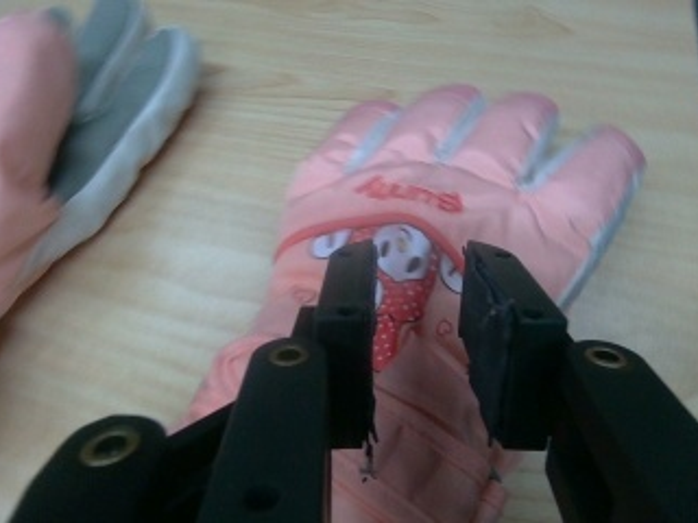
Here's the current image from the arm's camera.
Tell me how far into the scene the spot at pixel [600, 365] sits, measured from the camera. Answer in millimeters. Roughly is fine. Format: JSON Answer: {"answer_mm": 66}
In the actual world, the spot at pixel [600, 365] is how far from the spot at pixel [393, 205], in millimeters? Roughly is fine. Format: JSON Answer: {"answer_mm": 90}
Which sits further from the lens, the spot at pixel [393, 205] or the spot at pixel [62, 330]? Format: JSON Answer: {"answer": "spot at pixel [62, 330]"}
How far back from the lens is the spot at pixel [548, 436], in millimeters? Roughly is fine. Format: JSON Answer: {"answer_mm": 76}
